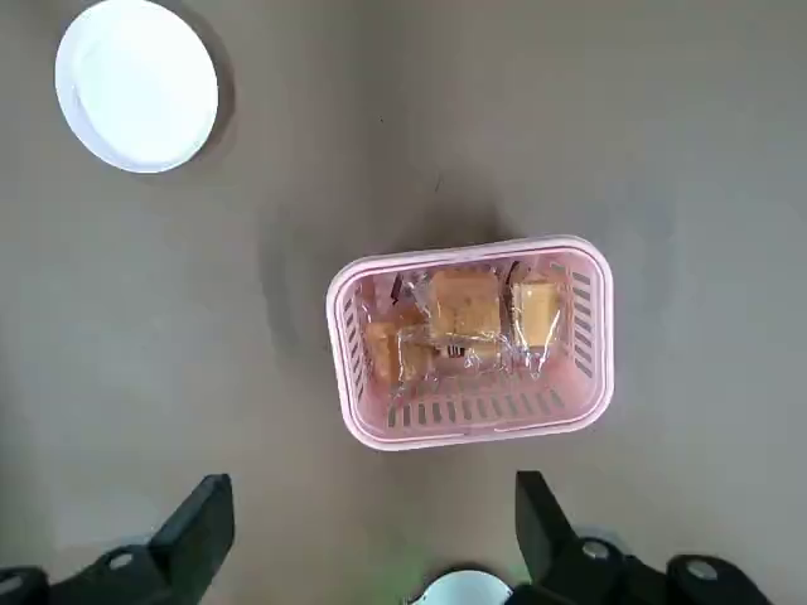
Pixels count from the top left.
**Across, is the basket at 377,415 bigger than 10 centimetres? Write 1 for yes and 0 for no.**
1

